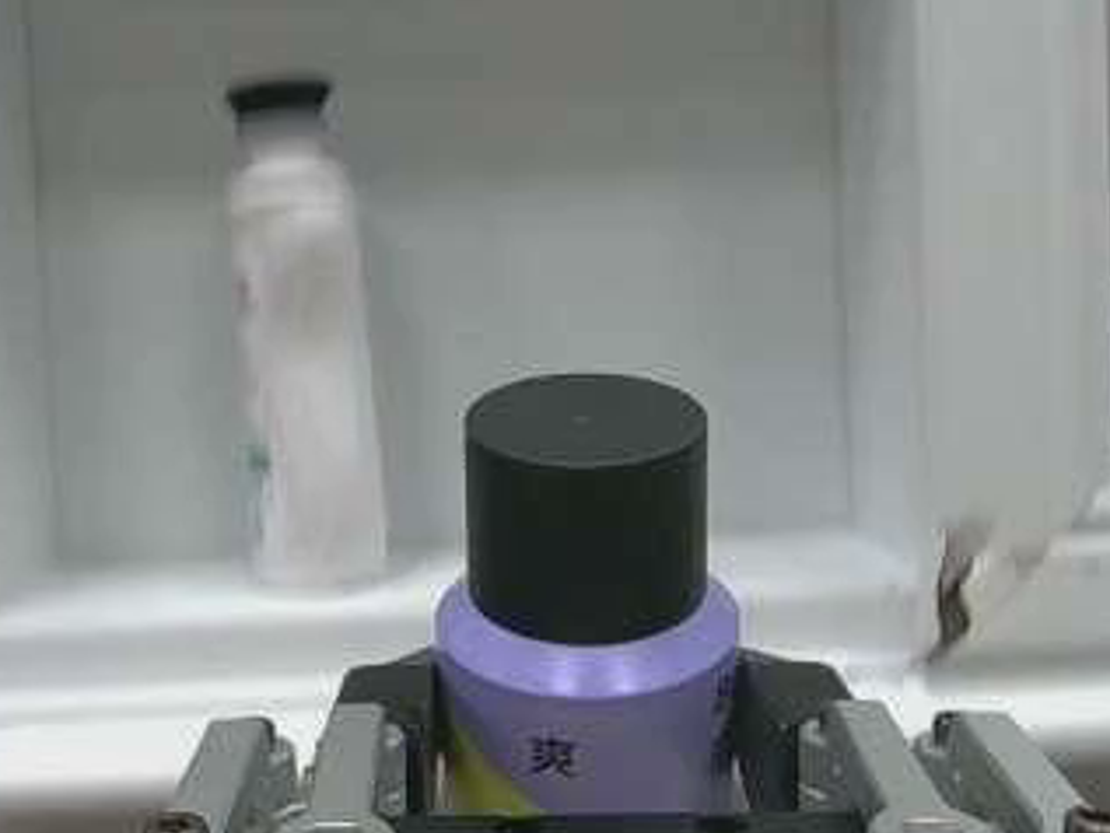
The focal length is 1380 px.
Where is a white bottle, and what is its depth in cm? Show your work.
Position in the image: (306, 341)
Opposite edges: (286, 80), (322, 586)
Span in pixels = √((322 − 286)² + (586 − 80)²) = 507 px
Physical span ≈ 14.5 cm
Distance = focal length × physical span / span in pixels = 1380 × 14.5 / 507 = 39.5 cm
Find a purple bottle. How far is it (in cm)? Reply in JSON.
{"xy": [586, 638], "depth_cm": 18.6}
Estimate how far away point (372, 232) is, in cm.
45.5
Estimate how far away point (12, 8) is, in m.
0.436
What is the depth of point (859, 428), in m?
0.427
